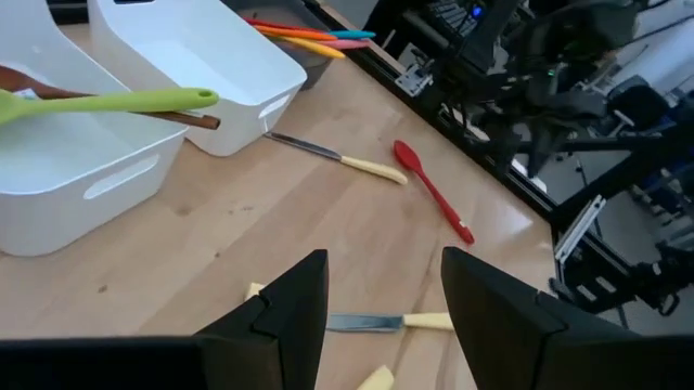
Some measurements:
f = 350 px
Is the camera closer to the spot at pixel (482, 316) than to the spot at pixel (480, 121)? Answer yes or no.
yes
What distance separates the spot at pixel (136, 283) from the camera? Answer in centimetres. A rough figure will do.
roughly 25 centimetres
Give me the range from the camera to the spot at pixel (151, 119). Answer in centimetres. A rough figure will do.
roughly 28 centimetres
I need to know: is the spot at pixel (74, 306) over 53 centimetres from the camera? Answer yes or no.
no
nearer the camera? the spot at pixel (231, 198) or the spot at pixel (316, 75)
the spot at pixel (231, 198)
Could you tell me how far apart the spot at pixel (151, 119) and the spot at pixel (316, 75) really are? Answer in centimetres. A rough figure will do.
roughly 29 centimetres
